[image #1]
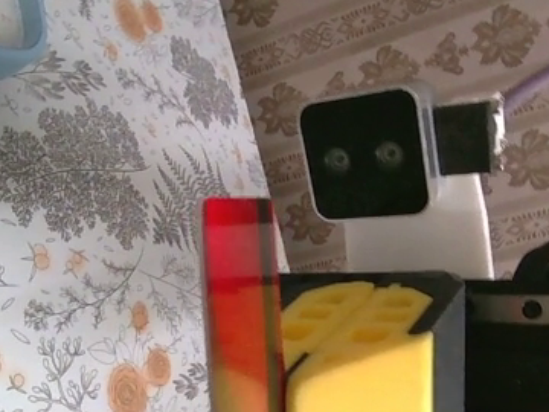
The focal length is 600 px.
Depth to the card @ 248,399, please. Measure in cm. Depth: 8.1 centimeters.
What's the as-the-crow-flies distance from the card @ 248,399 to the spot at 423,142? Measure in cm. roughly 12.5 centimeters
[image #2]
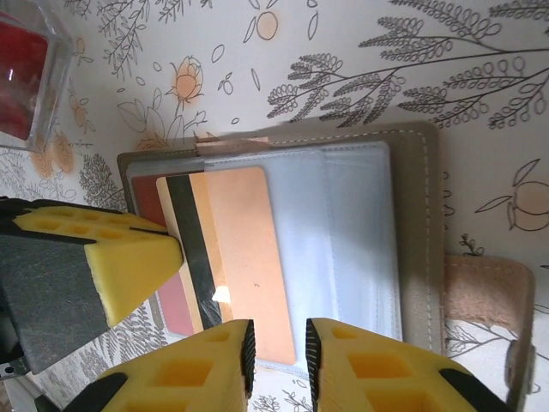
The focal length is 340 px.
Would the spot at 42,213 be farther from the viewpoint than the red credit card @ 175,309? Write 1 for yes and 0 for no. 0
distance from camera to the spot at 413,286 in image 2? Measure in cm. The depth is 11.0 centimeters.
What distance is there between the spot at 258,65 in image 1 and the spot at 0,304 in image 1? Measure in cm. Straight line: 53.3 centimeters.
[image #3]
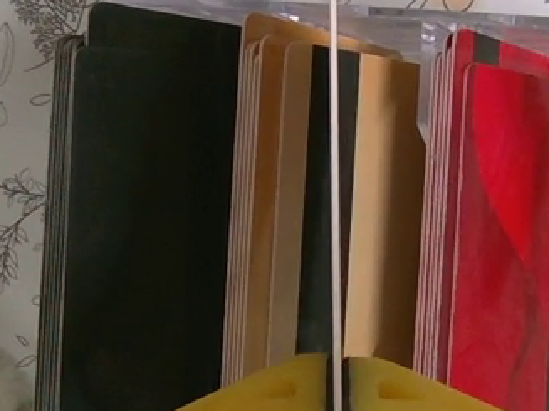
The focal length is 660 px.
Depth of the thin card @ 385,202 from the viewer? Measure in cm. It's roughly 14.3 centimeters from the lens.
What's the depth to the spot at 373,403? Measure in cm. Roughly 7.7 centimeters from the viewpoint.
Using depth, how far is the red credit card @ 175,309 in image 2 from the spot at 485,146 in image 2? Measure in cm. About 15.6 centimeters.
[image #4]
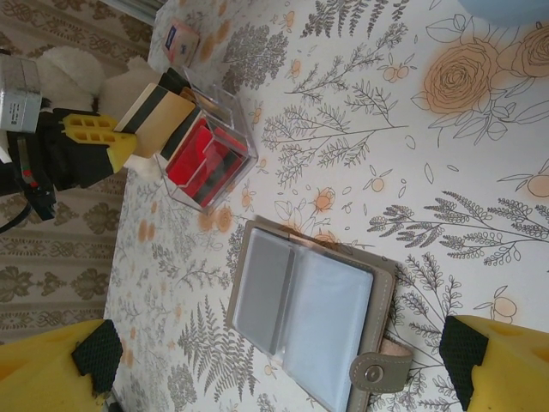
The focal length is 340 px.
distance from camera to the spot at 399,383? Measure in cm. 18.0 centimeters or so.
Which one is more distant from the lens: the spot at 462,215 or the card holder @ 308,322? I'd go with the card holder @ 308,322.
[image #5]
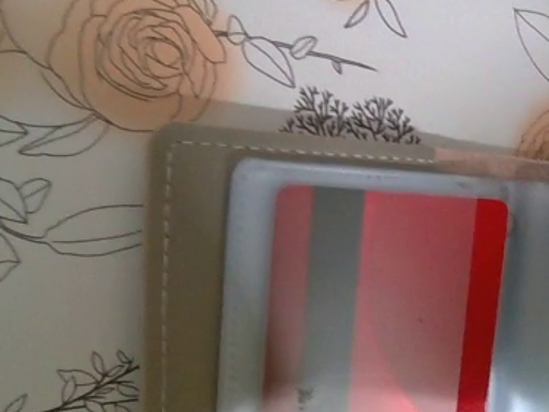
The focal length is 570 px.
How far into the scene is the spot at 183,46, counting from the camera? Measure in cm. Approximately 10.4 centimeters.
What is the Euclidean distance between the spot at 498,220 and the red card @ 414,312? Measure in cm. About 2.8 centimeters.
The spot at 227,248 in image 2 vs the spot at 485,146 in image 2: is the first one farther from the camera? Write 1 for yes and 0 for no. 1
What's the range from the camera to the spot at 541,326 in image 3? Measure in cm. Looks like 14.6 centimeters.
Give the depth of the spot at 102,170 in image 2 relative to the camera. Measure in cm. Estimated at 21.0 centimeters.
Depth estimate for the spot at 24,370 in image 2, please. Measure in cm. 13.1 centimeters.
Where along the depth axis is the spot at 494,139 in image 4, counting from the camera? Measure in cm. About 17.3 centimeters from the camera.
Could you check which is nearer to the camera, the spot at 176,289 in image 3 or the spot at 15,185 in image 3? It looks like the spot at 176,289 in image 3 is nearer.
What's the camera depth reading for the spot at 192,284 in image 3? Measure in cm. Close to 13.3 centimeters.
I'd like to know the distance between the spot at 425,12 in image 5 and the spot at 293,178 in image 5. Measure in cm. Best guess: 5.0 centimeters.
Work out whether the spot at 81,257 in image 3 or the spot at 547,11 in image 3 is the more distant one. The spot at 547,11 in image 3, I'd say.
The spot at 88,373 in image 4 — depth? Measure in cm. 8.0 centimeters, roughly.
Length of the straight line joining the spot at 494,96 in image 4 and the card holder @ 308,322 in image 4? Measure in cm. The distance is about 18.0 centimeters.
